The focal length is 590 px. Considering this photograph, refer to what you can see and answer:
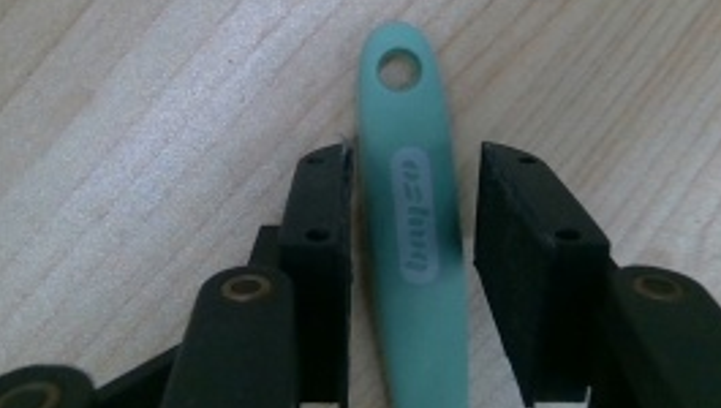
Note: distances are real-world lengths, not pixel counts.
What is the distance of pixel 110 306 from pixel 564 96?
9.8 cm

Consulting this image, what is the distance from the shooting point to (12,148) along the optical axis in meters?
0.109

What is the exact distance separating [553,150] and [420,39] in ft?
0.115

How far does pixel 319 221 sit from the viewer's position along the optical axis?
0.251 feet

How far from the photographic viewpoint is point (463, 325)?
4.48 inches

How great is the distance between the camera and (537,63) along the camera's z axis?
0.114 m

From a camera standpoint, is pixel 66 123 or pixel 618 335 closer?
pixel 618 335

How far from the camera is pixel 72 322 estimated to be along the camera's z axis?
115 mm

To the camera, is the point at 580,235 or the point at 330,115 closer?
the point at 580,235

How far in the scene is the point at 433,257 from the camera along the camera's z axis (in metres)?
0.106

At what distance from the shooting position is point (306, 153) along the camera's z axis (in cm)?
11.4

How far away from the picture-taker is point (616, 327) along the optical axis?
2.66 inches

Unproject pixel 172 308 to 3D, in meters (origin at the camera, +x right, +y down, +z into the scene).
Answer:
(-0.037, 0.020, 0.116)

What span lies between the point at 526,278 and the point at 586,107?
0.053m

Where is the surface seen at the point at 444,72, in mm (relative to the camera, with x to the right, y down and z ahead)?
(16, -26, 113)

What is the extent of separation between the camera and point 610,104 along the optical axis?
116mm

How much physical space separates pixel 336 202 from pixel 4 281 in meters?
0.074

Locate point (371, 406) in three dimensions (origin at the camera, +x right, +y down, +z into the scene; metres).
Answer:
(0.002, 0.040, 0.122)

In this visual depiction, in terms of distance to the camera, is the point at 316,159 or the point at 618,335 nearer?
the point at 618,335

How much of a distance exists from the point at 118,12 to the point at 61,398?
0.075 metres

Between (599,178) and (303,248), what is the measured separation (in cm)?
7.2
